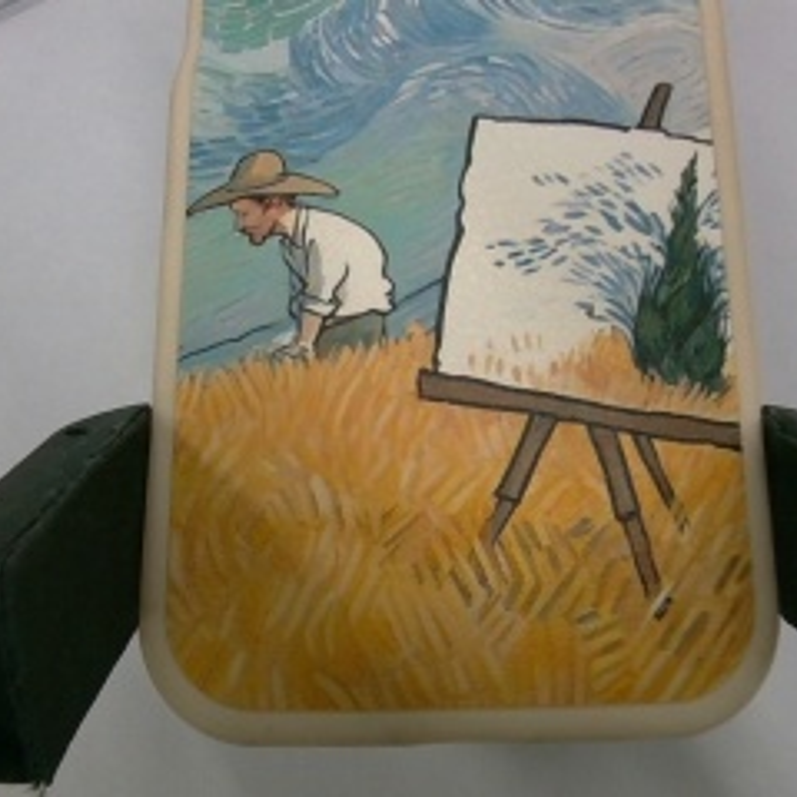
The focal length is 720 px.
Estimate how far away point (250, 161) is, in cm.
9.1
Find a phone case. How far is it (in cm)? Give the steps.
Pixel: (456, 562)
Endpoints: (157, 371), (752, 371)
Size in pixels = 752 - 157 = 595 px
Physical size ≈ 7.0 cm
Depth = focal length · physical size / size in pixels = 720 · 7.0 / 595 = 8.5 cm
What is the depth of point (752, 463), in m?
0.083
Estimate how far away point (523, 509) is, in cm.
8.1
